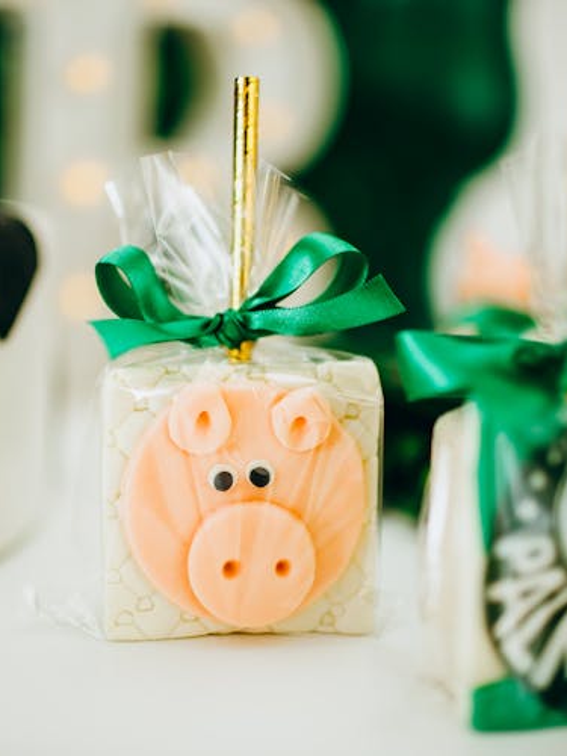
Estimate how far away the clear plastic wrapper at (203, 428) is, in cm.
33.3
